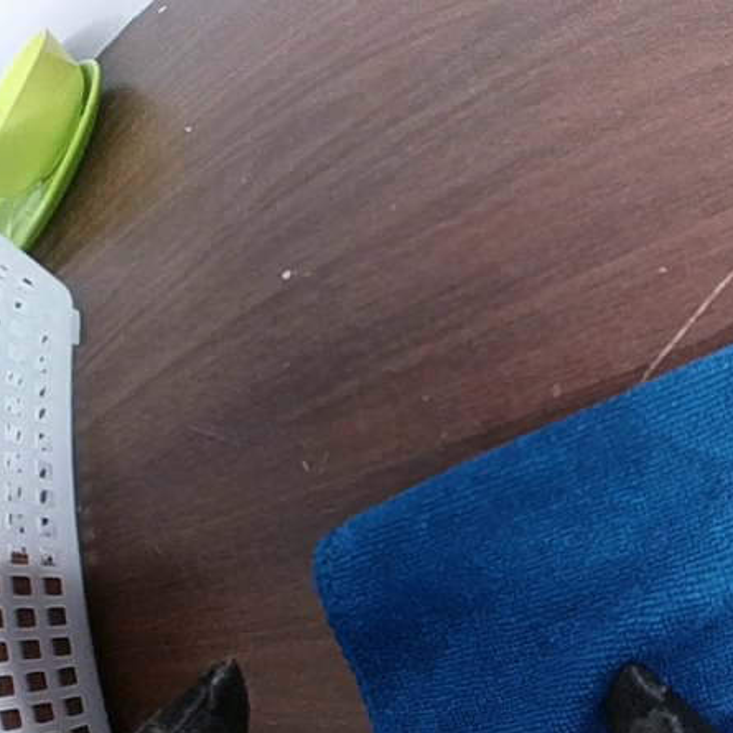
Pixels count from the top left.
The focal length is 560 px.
<question>Would the lime-green bowl at <22, 132> appear on the right or left if this photo were shown mirrored?</question>
<answer>right</answer>
<question>Should someone behind the camera, looking the same way, grab the lime-green bowl at <22, 132> with their right or left hand if they want to reach across their body?</question>
<answer>right</answer>
